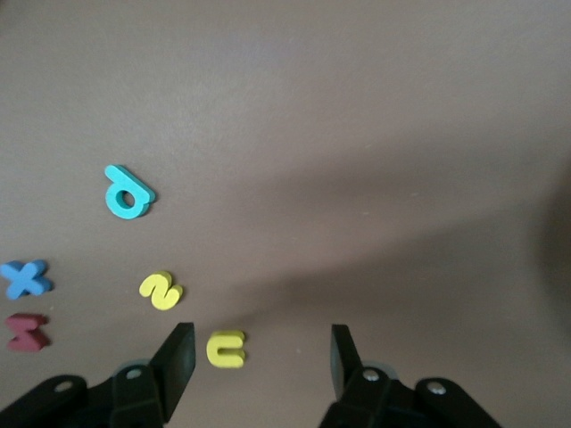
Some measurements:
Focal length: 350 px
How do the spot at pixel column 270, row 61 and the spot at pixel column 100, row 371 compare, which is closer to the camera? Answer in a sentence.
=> The spot at pixel column 270, row 61 is the nearer one.
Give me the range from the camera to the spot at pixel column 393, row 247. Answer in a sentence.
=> It's 219 mm away.
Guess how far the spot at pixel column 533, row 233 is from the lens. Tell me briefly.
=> About 216 mm from the camera.
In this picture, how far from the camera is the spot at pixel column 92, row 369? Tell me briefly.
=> Estimated at 239 mm.
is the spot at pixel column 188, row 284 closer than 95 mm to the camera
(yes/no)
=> No
